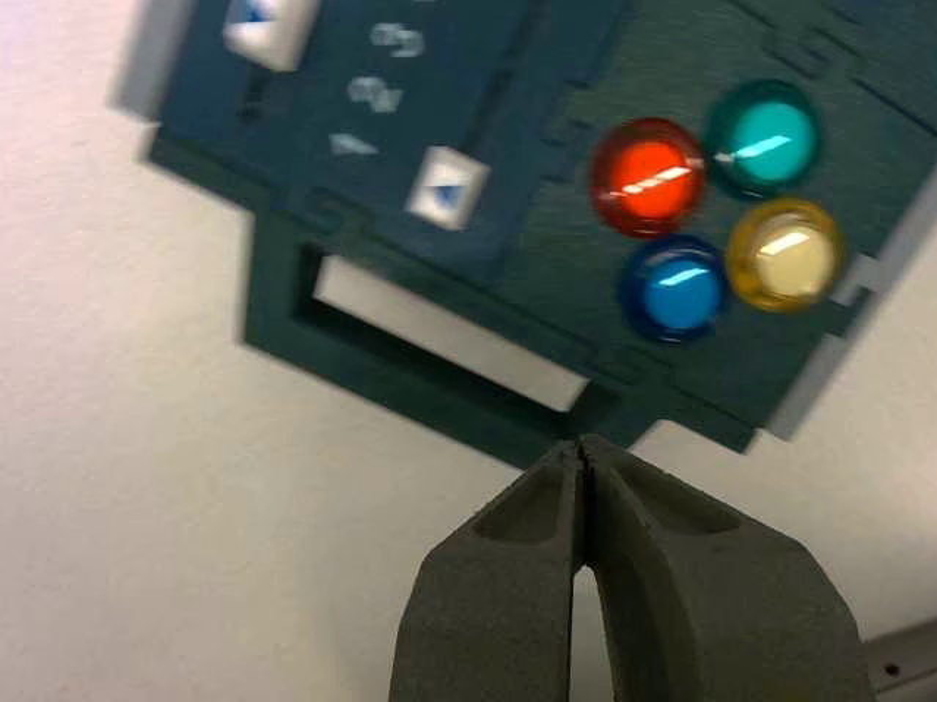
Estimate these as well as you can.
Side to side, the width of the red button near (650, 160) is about 3.0 centimetres.
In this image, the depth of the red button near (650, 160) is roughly 17.0 centimetres.
